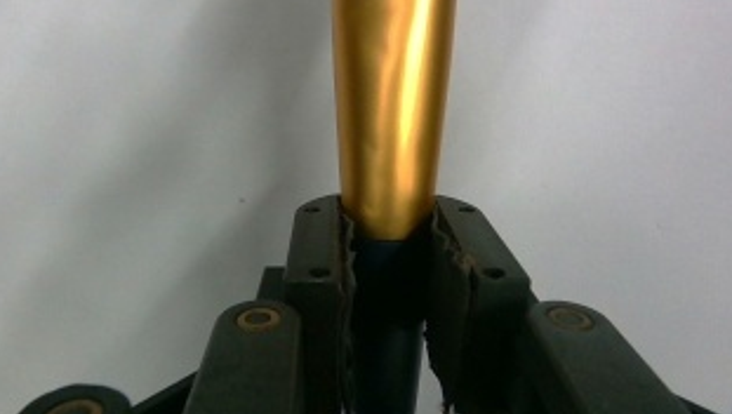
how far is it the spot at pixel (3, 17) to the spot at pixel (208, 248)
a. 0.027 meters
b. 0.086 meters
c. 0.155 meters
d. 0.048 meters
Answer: b
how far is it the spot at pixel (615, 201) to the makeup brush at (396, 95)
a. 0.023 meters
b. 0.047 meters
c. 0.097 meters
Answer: c
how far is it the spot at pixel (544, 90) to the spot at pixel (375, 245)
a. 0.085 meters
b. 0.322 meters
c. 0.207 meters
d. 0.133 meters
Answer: a
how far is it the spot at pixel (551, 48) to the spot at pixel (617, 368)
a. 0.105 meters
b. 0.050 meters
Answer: a
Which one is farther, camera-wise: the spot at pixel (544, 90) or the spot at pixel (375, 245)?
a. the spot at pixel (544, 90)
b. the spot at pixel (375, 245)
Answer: a
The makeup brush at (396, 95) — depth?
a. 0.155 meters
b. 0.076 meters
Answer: b
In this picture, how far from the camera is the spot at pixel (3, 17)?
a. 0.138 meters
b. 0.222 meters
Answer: a
